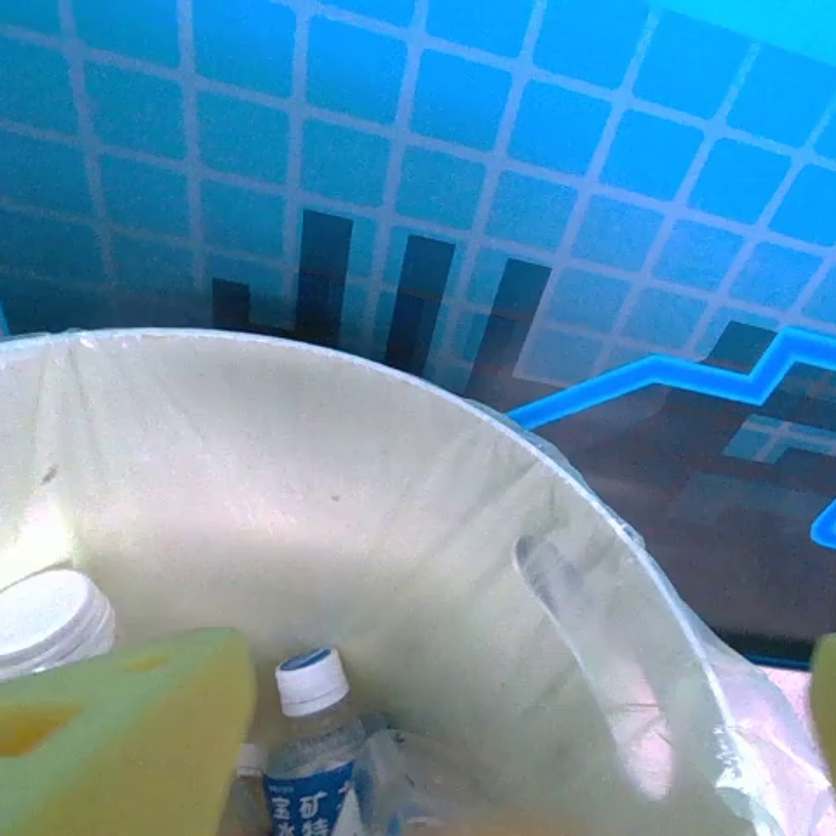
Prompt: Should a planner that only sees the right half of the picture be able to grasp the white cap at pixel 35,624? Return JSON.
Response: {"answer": "no"}

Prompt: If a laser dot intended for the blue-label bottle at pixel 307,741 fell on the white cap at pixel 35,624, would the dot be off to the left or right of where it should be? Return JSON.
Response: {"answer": "left"}

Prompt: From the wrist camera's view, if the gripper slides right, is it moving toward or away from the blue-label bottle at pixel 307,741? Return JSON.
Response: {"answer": "away from"}

